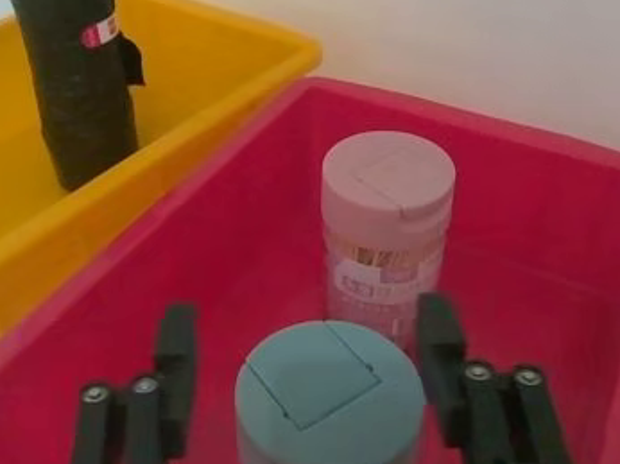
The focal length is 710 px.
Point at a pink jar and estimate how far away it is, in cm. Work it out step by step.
Pixel: (389, 180)
Edge pixels: (324, 230), (443, 244)
Apparent span = sqrt((443 - 324)^2 + (244 - 230)^2) = 120 px
Actual span ≈ 4.4 cm
Distance = focal length * actual span / apparent span = 710 * 4.4 / 120 = 26.0 cm
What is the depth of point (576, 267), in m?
0.312
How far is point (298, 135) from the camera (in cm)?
33.7
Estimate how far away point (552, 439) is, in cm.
13.6
